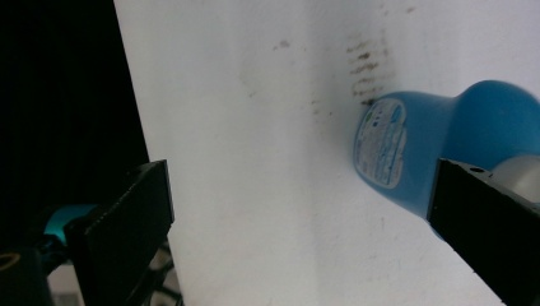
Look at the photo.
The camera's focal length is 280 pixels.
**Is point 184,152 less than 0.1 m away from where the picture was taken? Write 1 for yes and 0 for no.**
0

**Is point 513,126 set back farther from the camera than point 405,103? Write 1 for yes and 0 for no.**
0

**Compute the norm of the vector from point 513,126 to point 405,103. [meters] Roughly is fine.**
0.09

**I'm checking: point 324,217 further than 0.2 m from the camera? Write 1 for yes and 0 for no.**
1

